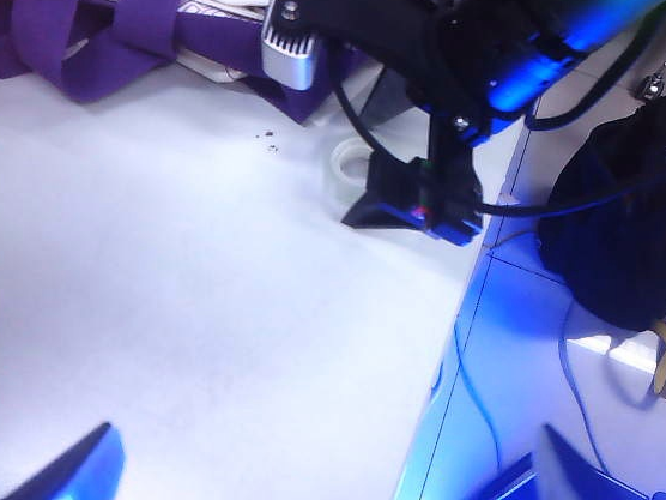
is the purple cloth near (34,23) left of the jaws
yes
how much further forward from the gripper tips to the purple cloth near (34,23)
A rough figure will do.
Approximately 26 centimetres.
